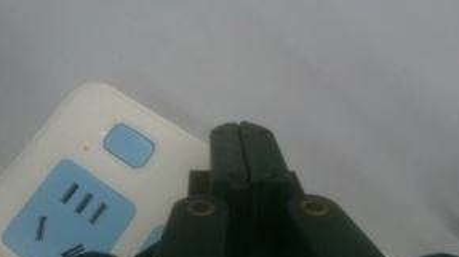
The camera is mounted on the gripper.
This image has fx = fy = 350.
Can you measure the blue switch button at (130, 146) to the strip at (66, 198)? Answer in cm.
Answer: 3 centimeters
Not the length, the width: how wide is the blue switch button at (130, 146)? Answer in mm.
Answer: 12 millimeters
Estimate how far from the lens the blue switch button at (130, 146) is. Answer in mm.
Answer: 125 millimeters
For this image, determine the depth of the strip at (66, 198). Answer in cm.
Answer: 12 centimeters
